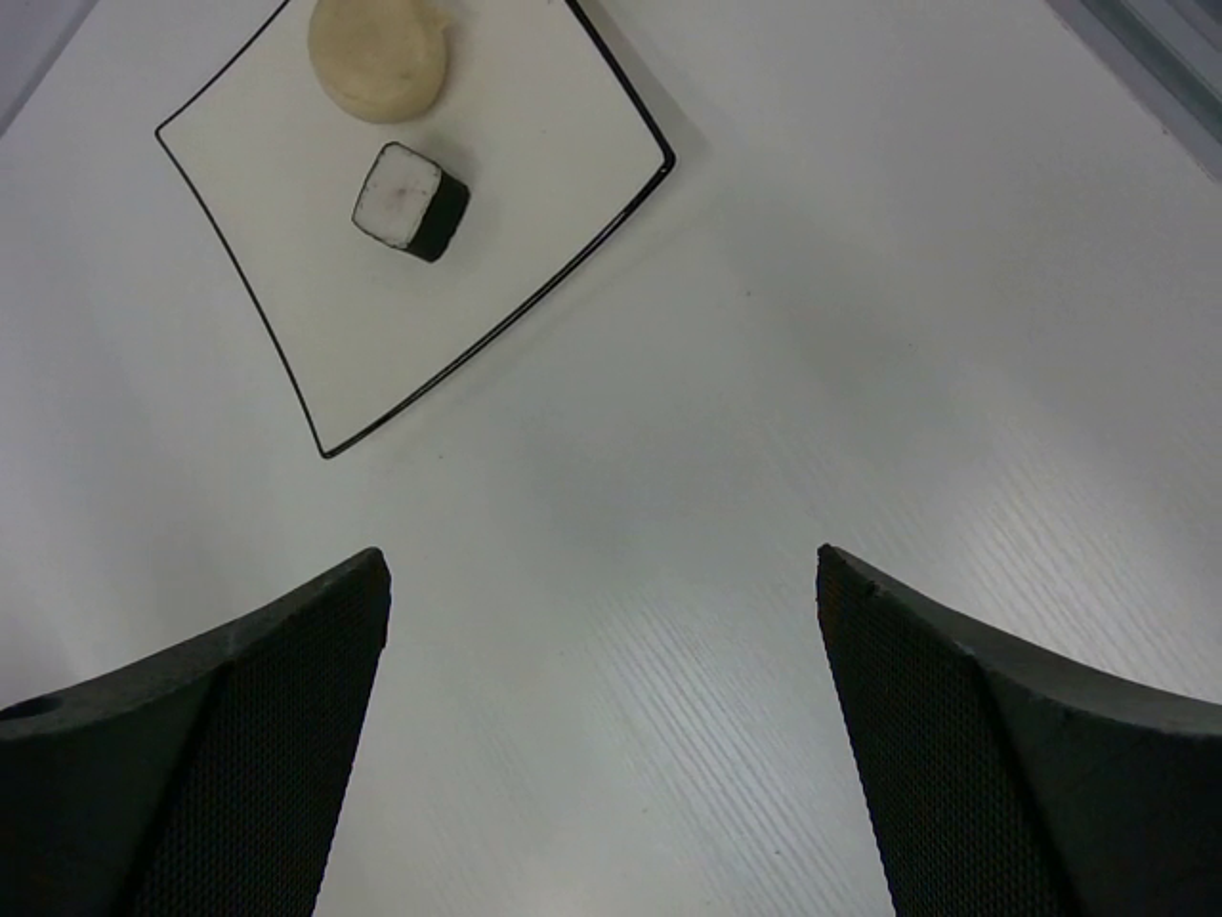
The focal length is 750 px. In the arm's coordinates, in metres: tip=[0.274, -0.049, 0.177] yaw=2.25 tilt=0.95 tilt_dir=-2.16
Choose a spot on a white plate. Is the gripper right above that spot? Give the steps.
White plate: pixel (541, 123)
Where the gripper would land: (760, 517)
Error right in the picture: about -0.092 m
Error up in the picture: about 0.174 m
Picture right, in the arm's axes = (cos(yaw), sin(yaw)) = (cos(2.25), sin(2.25)) = (-0.628, 0.778)
Picture up, in the arm's axes = (-sin(yaw), cos(yaw)) = (-0.778, -0.628)
Move = error right * picture right + error up * picture up = -0.092 * (-0.628, 0.778) + 0.174 * (-0.778, -0.628) = (-0.078, -0.181) m
Goal = tip + move = (0.274, -0.049) + (-0.078, -0.181) = (0.196, -0.230) m
Length of the move = sqrt((-0.078)^2 + (-0.181)^2) = 0.197 m
Lined up (within 0.02 m)? 0.197 >= 0.02, so no
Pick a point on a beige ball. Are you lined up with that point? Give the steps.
Beige ball: pixel (379, 58)
Where the gripper would land: (760, 517)
Error right in the picture: about -0.152 m
Error up in the picture: about 0.200 m
Picture right, in the arm's axes = (cos(yaw), sin(yaw)) = (cos(2.25), sin(2.25)) = (-0.628, 0.778)
Picture up, in the arm's axes = (-sin(yaw), cos(yaw)) = (-0.778, -0.628)
Move = error right * picture right + error up * picture up = -0.152 * (-0.628, 0.778) + 0.200 * (-0.778, -0.628) = (-0.060, -0.244) m
Goal = tip + move = (0.274, -0.049) + (-0.060, -0.244) = (0.214, -0.293) m
Length of the move = sqrt((-0.060)^2 + (-0.244)^2) = 0.251 m
Lined up (within 0.02 m)? 0.251 >= 0.02, so no
